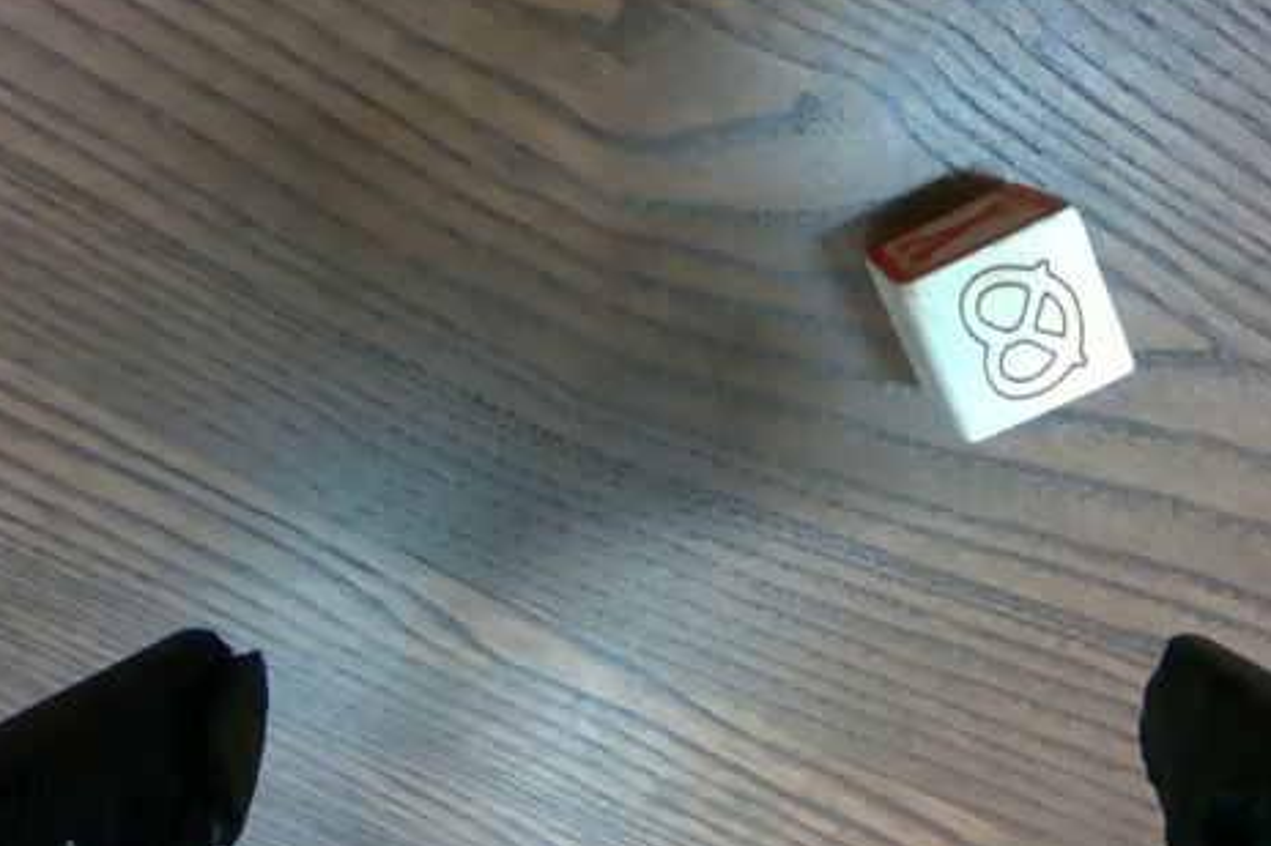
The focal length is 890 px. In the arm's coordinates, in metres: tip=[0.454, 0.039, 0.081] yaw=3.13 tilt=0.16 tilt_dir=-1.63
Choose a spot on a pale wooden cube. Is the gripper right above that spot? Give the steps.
Pale wooden cube: pixel (987, 277)
Where the gripper would land: (664, 413)
Error right in the image ≈ 0.051 m
Error up in the image ≈ 0.034 m
Image right, in the arm's axes = (cos(yaw), sin(yaw)) = (cos(3.13), sin(3.13)) = (-1.000, 0.012)
Image up, in the arm's axes = (-sin(yaw), cos(yaw)) = (-0.012, -1.000)
Move = error right × image right + error up × image up = 0.051 × (-1.000, 0.012) + 0.034 × (-0.012, -1.000) = (-0.051, -0.033) m
Target = tip + move = (0.454, 0.039) + (-0.051, -0.033) = (0.403, 0.006) m
Distance to move = √((-0.051)² + (-0.033)²) = 0.061 m
Lined up (within 0.02 m)? 0.061 ≥ 0.02, so no
